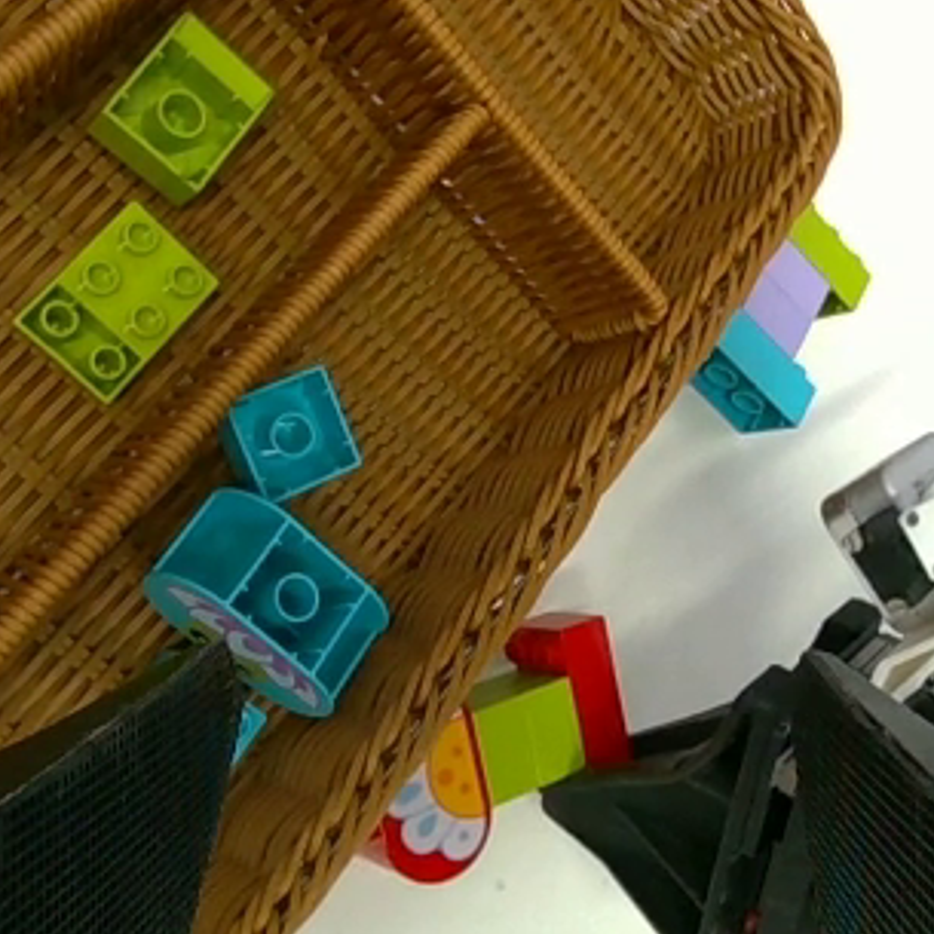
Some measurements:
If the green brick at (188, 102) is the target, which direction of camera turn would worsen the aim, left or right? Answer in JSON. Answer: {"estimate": "right"}
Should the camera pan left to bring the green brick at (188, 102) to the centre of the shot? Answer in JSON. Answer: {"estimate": "yes"}
